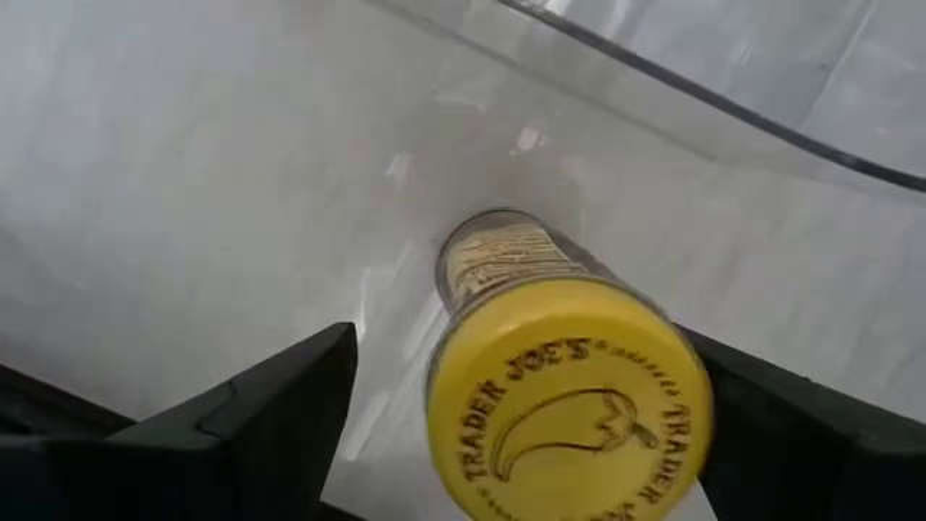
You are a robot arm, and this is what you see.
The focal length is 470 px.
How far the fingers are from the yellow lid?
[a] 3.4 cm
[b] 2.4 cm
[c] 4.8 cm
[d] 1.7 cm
a
